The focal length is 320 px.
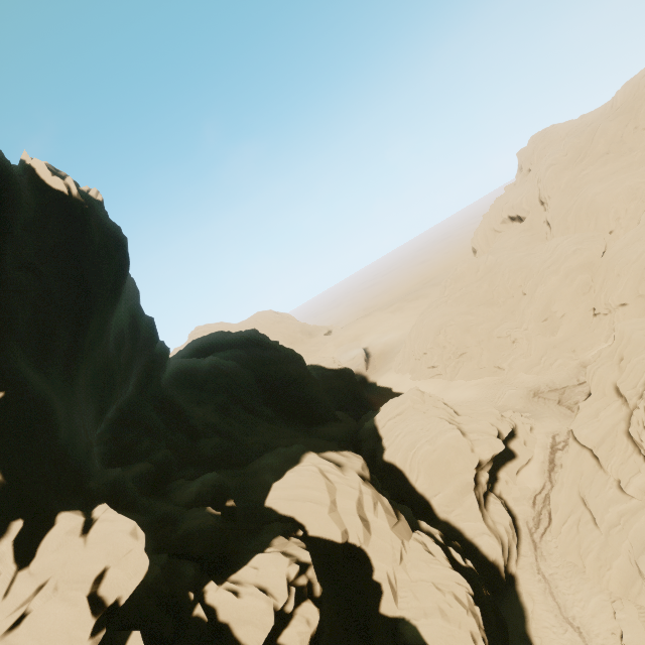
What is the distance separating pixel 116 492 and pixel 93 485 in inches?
47.2

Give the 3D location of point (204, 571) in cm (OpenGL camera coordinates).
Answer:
(-473, -996, -1288)

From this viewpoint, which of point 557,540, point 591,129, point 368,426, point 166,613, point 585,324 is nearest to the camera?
point 166,613

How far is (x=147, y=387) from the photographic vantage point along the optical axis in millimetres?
25734

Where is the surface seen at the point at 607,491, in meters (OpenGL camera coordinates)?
(19.82, -11.75, -22.45)

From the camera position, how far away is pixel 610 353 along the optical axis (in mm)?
26812

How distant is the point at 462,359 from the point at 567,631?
35.7 m

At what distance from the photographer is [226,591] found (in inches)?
474

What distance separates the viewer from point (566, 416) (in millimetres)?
35875

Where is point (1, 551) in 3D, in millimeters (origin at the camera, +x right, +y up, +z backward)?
(-9829, -7021, -9875)

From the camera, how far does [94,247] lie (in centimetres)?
1752

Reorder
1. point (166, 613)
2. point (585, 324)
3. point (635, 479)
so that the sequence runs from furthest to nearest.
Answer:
point (585, 324) → point (635, 479) → point (166, 613)

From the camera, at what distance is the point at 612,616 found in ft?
66.8

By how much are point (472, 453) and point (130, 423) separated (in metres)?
25.6

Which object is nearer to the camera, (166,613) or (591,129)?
(166,613)

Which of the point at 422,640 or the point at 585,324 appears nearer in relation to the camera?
the point at 422,640

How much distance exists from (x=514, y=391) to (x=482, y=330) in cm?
1131

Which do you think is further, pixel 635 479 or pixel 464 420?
pixel 464 420

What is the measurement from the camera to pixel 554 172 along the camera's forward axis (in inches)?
2137

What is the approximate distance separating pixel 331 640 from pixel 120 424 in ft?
56.0

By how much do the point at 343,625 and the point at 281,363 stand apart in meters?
29.7

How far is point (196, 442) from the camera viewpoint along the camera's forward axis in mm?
23859

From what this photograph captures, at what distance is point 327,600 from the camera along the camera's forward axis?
15.4 metres
